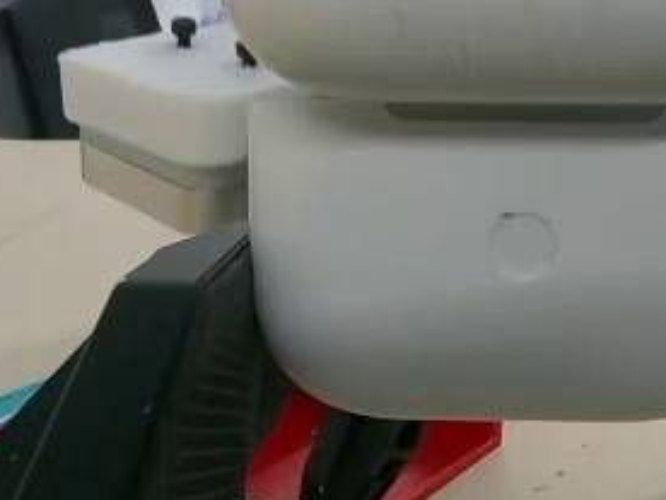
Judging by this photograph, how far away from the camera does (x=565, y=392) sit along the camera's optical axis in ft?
0.278

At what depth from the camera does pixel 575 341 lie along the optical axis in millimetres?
83

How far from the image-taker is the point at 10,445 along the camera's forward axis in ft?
0.223

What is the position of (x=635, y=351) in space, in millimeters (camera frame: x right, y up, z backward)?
(27, -9, -82)

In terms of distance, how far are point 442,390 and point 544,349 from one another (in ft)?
0.033

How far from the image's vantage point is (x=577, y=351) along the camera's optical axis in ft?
0.272

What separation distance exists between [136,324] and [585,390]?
0.128ft

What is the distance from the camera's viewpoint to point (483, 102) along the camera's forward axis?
3.18 inches

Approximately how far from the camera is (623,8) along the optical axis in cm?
7.2

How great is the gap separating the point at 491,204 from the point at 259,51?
0.077 ft

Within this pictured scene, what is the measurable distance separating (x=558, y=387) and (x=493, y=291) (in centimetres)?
1.1

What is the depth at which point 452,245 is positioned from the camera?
83 millimetres

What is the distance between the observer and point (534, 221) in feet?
0.267

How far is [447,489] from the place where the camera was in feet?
1.012

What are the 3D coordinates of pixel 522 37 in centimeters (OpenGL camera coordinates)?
(1.5, 1.7, -7.3)

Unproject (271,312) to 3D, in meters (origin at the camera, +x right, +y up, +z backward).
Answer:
(-0.005, -0.006, -0.088)
